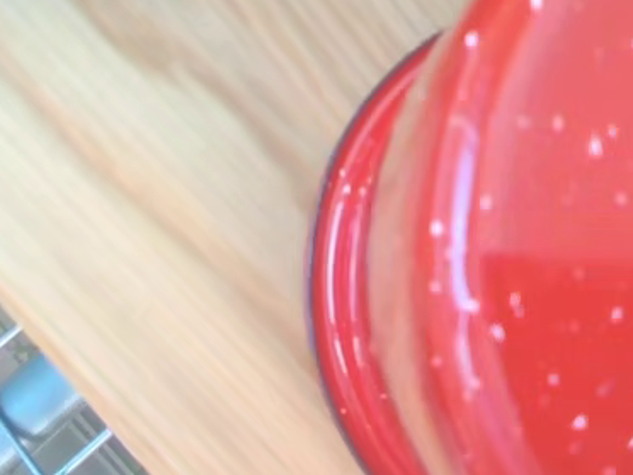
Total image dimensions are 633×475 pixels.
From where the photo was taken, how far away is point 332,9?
15.7 centimetres

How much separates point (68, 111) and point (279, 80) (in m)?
0.031

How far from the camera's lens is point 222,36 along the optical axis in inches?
6.09

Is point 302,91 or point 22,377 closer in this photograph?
point 302,91

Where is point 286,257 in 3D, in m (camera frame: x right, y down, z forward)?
(-0.004, 0.003, 0.154)

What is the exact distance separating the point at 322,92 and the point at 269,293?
0.032 m

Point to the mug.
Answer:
[627,217]

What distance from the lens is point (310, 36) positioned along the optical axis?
0.512ft

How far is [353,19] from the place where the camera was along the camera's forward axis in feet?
0.515

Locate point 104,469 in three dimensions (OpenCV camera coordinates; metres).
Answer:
(-0.151, 0.166, 0.758)

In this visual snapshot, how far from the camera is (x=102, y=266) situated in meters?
0.151

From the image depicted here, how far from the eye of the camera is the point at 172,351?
0.499ft

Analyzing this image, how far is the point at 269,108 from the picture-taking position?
15.5 centimetres

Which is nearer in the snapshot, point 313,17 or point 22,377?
point 313,17

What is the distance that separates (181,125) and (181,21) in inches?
0.62

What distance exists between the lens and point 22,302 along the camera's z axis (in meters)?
0.150
